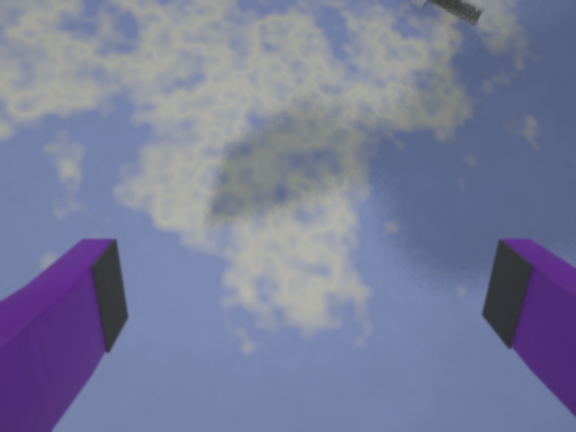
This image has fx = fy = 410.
Which way is the bolt seen at (456, 9), left or right of the gripper jaws?
right
What would it take, sideways and vertically, for the arm to point at point (27, 11)?
116 millimeters to the left / 73 millimeters up
Where is the bolt seen at (456, 9) vertically relative to where my hand is pointing, in the wrist camera image?
76 millimeters up
point (30, 190) less than 60 millimeters from the end effector fingertips
no
Aligning with point (449, 127). Lateral correction? Vertical correction?
73 millimeters to the right / 24 millimeters up
Tell me how much farther the gripper must advance to line up with the bolt seen at (456, 9).
about 124 millimeters
Compute the depth of point (449, 127) in camera coordinates.
about 192 millimeters
